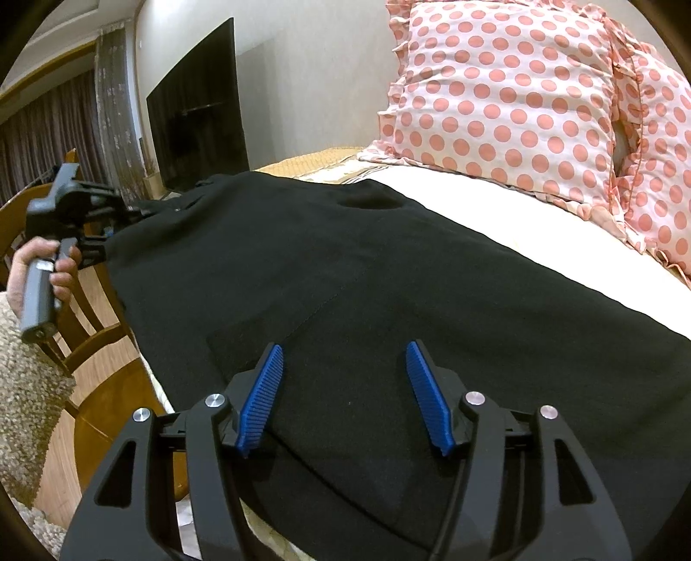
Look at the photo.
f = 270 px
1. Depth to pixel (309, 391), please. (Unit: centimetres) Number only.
10.8
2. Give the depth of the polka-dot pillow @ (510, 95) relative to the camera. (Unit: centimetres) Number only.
28.1
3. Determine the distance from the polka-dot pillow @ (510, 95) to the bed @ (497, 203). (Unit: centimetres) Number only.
20.2
